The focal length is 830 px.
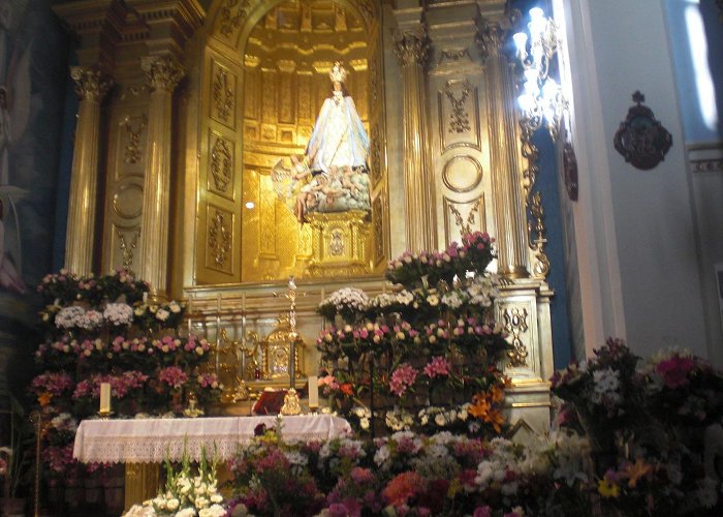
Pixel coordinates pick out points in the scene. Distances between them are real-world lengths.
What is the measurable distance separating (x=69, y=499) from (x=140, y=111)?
477 cm

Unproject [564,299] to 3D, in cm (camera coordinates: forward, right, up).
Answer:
(891, 219, -44)

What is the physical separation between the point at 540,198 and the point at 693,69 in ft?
11.6

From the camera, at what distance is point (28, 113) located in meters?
9.95

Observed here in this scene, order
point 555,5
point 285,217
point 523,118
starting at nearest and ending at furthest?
point 555,5
point 523,118
point 285,217

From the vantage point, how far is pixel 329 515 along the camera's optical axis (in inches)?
142

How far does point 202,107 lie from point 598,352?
25.5ft

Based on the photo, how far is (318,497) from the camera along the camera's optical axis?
4051 millimetres

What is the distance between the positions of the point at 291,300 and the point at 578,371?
498 cm

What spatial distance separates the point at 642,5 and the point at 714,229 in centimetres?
172

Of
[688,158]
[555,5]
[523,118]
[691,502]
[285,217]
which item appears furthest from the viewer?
[285,217]

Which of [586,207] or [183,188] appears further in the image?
[183,188]

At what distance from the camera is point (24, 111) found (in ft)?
32.4

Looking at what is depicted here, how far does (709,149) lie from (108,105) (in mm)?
7644

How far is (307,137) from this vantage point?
452 inches

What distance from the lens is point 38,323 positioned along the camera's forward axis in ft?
29.9

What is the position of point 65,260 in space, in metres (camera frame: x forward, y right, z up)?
(9.83, -3.52, -0.02)

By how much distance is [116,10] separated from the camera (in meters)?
10.6

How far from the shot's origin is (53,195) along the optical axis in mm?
10328

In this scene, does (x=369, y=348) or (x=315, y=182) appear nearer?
(x=369, y=348)

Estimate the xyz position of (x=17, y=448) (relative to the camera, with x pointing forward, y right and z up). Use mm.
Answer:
(8203, -3421, -1882)

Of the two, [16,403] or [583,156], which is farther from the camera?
[16,403]

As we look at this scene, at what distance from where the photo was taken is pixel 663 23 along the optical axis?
5.86 m
